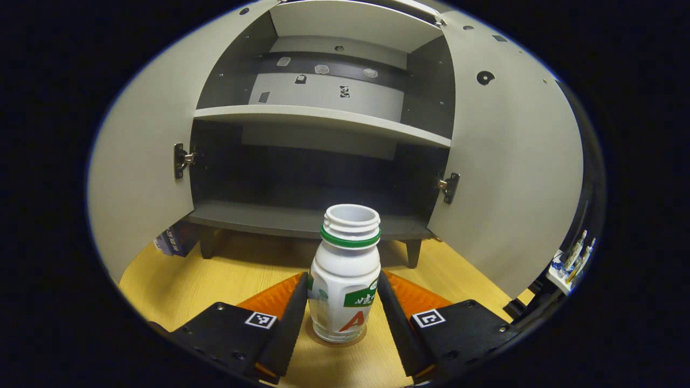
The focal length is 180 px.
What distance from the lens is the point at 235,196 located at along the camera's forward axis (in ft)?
0.963

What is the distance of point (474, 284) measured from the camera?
276 millimetres

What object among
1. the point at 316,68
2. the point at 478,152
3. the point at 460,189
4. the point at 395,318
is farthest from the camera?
the point at 316,68

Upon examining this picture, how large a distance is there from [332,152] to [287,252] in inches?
12.29

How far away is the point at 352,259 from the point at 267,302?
0.068 metres

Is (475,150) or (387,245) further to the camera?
(387,245)

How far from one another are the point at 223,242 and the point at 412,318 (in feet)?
1.317

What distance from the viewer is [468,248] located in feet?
0.649

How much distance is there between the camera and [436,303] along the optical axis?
3.09 inches

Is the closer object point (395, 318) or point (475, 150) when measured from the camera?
point (395, 318)

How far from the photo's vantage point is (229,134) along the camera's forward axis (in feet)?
1.058

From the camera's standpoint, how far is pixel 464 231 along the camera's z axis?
214 mm

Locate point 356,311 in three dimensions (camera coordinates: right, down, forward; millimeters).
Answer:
(8, 91, 96)

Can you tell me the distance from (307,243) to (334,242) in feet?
1.027

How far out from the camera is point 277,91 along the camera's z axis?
387 mm

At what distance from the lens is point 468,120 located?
0.682 ft

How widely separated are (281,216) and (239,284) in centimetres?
16.3

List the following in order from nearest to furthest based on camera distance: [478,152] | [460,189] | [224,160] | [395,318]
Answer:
[395,318] < [478,152] < [460,189] < [224,160]

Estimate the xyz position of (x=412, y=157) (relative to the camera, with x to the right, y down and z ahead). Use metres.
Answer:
(0.167, -0.109, 0.391)

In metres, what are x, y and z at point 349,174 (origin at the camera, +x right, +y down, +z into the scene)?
(0.016, -0.073, 0.489)

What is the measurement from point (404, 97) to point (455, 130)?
309 mm

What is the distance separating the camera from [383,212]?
1.127 feet

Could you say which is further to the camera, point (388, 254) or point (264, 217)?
point (388, 254)
